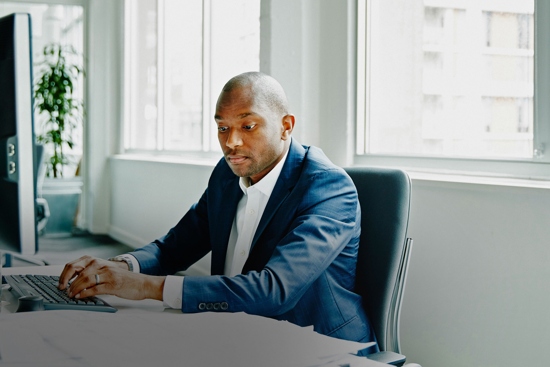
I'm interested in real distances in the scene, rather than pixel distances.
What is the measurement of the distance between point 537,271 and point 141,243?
13.1ft

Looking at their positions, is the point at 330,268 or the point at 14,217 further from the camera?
the point at 330,268

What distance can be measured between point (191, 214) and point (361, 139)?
50.1 inches

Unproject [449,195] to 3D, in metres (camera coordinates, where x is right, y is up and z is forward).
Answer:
(0.63, -0.05, 2.14)

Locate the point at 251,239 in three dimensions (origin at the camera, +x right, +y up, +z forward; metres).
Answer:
(-0.06, -0.15, 1.52)

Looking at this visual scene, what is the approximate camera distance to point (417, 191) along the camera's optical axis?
2.27 m

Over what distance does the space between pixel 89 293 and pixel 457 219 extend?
1447 millimetres

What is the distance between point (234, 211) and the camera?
61.7 inches

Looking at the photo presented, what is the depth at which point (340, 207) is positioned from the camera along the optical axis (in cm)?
133

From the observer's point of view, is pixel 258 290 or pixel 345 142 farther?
pixel 345 142

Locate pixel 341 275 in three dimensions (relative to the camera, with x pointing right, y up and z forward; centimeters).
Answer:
(15, -21, 134)

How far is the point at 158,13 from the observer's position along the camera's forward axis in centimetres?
526

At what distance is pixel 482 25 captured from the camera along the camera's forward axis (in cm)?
222

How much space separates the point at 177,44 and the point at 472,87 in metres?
3.22

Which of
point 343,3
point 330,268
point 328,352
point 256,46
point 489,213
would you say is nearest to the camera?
point 328,352

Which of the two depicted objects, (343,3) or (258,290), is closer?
(258,290)

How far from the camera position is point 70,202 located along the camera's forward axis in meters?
6.05

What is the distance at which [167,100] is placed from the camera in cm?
519

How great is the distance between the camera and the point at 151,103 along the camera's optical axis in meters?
5.51

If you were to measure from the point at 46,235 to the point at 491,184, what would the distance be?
16.9ft

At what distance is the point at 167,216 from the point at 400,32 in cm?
272

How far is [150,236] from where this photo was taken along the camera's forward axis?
16.6 ft

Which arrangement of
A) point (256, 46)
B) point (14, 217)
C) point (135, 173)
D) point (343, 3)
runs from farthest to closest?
point (135, 173) > point (256, 46) > point (343, 3) > point (14, 217)
